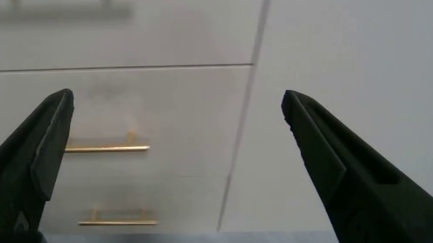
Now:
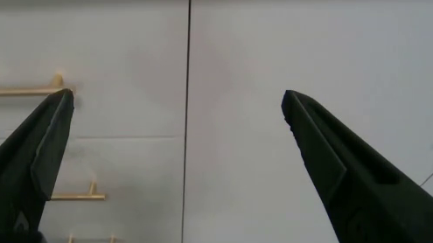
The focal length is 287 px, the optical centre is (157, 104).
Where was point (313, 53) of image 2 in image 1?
out of view
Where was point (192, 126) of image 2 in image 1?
[264, 46]
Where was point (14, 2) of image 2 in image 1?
out of view
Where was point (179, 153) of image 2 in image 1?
[241, 88]
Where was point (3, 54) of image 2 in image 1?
out of view
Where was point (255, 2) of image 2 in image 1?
out of view
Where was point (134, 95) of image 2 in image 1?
out of view
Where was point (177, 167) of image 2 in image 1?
[234, 109]
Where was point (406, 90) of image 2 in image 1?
out of view
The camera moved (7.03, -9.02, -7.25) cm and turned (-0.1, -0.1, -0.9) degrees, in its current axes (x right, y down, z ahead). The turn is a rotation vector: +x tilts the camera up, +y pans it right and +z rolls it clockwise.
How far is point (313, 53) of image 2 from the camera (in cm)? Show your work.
Same point in image 1: out of view, so can't triangulate
Depth ≈ 29.6 cm
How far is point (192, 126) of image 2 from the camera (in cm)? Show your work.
Same point in image 1: (264, 46)
Lens distortion: small
Corrected for the turn = (264, 46) rotated by (0.1, 0.1, 0.9) degrees = (266, 47)
Disparity in y = 47 − 126 = -79 px
Pixels from centre = 47 − 104 = -57 px
Depth = (focal length × move down − pixels from centre × move ahead) ÷ disparity = (287 × (-9.02) − (-57) × (-7.25)) ÷ (-79) = (-2588.74 − 413.25) ÷ (-79) = -3001.99 ÷ (-79) = 38.0 cm
